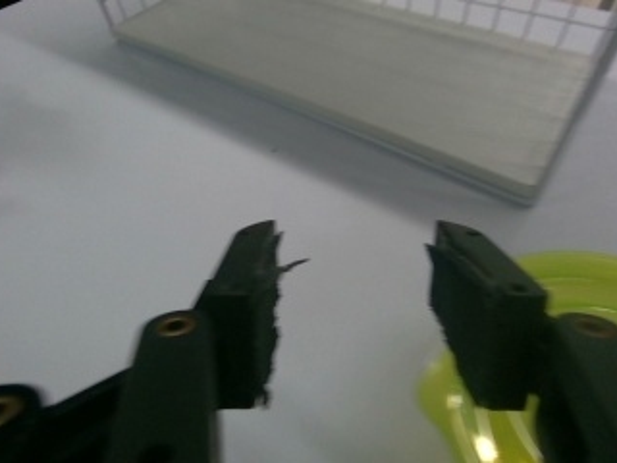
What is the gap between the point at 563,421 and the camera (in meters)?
0.062

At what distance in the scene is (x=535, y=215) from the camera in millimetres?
234

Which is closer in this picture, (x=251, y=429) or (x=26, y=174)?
(x=251, y=429)

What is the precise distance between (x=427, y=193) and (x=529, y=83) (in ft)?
0.389

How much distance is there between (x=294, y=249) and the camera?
0.236m

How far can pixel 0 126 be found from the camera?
0.335 meters

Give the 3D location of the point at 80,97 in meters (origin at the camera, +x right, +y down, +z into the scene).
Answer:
(-0.189, -0.111, 0.350)

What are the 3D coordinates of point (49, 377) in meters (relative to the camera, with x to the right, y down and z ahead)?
(-0.125, 0.070, 0.205)

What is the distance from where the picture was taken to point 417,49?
323 mm

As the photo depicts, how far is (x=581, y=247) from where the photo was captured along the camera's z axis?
0.218 m

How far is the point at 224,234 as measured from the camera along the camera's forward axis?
24.7 centimetres

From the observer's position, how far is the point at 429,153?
0.844 feet

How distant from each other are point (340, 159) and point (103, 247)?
0.156 meters

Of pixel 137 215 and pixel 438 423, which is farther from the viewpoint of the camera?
pixel 137 215

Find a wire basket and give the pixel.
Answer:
[531, 107]

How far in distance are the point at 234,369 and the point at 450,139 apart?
0.224m

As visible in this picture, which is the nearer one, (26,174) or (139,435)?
(139,435)

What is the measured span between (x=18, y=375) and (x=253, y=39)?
0.952 feet
